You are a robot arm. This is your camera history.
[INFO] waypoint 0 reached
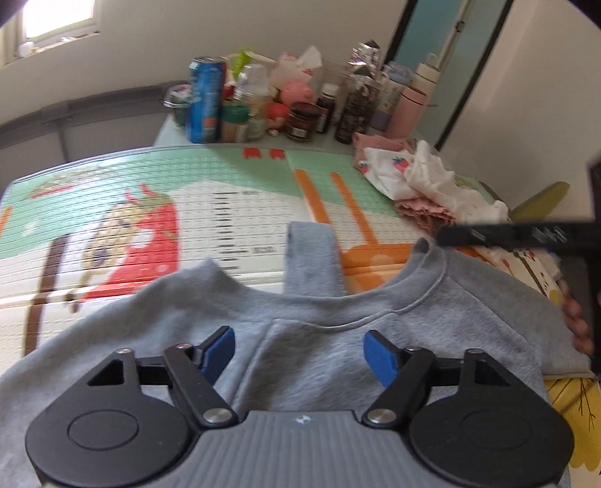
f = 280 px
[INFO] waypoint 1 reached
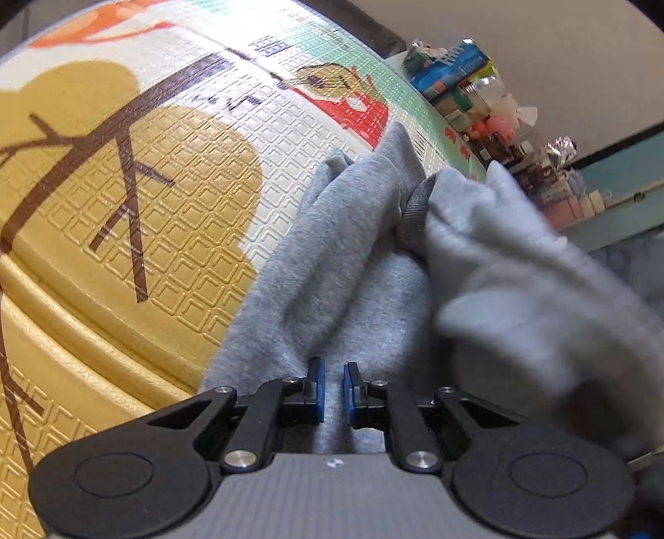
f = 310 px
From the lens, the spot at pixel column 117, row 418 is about 11.4 centimeters away.
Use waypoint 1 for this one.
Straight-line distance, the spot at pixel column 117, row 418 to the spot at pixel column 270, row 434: 10.6 centimeters.
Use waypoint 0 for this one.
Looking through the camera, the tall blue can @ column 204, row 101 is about 40.8 centimeters away.
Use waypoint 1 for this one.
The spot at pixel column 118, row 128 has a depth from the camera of 15.2 centimeters.
